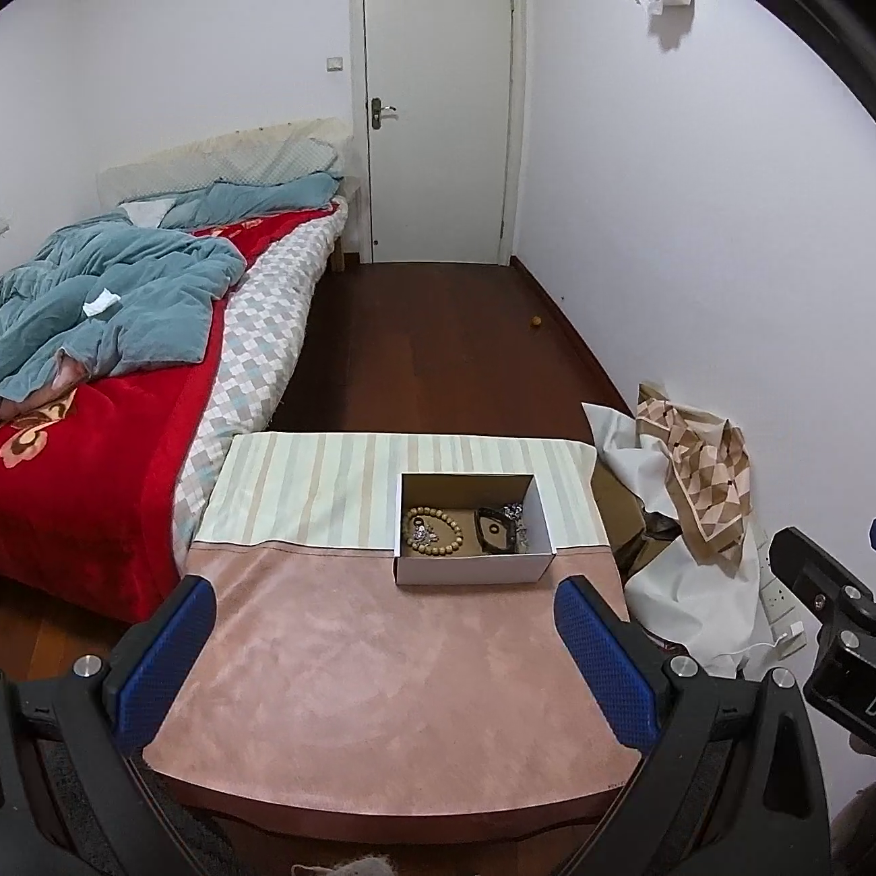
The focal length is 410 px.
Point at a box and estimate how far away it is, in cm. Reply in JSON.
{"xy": [459, 494], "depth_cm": 53.7}
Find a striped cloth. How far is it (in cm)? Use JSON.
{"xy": [313, 490], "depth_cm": 58.6}
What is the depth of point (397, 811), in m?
0.299
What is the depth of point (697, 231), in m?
0.742
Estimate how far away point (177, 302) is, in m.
0.771
